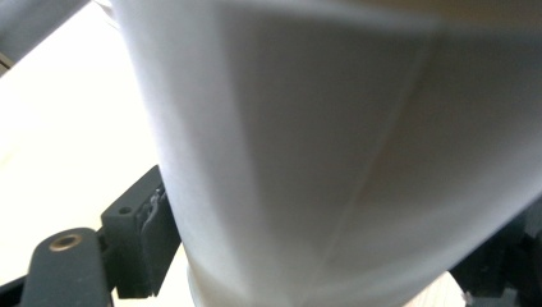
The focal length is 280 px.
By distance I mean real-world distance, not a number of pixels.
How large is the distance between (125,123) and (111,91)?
0.058 meters

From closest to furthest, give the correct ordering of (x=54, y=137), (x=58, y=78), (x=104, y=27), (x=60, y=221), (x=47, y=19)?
(x=60, y=221), (x=54, y=137), (x=58, y=78), (x=104, y=27), (x=47, y=19)

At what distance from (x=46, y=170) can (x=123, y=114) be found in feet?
0.334

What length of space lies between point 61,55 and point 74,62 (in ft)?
0.084

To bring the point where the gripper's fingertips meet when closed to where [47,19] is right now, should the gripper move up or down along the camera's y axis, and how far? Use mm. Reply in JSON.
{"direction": "up", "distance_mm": 700}

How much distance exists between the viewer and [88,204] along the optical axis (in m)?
0.287

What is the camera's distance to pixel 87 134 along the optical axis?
32.4 cm

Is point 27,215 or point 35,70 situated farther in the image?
point 35,70

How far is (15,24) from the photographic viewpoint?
1402 mm

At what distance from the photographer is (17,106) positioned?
1.144ft

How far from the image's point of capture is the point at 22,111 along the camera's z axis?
345 millimetres

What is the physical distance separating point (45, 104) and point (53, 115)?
2.5cm

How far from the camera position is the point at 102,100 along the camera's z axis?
34.5 centimetres

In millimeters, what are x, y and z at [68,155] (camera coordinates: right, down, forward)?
(-230, 3, 313)

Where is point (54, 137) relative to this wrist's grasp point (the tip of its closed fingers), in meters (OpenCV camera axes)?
(-0.267, -0.025, 0.213)

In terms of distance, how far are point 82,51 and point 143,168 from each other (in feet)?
0.723

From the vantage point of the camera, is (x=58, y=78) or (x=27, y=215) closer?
(x=27, y=215)

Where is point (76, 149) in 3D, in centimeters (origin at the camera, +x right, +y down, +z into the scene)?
(-22.3, -0.5, 31.6)

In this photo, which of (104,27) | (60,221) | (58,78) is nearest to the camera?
(60,221)

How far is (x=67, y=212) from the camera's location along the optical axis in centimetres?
28.5

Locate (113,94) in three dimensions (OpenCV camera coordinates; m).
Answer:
(-0.199, -0.075, 0.348)

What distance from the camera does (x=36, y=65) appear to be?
0.379 metres

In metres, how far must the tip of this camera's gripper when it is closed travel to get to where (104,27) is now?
0.432

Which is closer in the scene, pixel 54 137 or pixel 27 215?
pixel 27 215

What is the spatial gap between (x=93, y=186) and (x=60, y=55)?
22.1 centimetres

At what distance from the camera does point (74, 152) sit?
314mm
